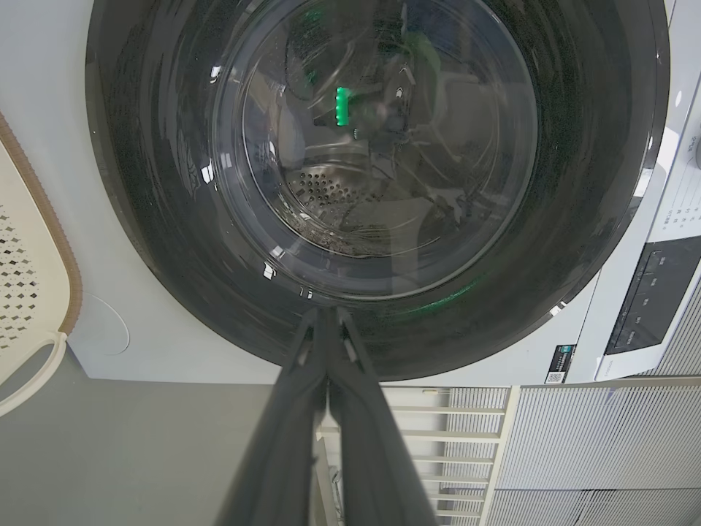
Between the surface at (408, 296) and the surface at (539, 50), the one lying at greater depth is the surface at (408, 296).
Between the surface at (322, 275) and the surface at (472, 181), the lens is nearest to the surface at (472, 181).
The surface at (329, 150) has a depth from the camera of 34.5 centimeters.
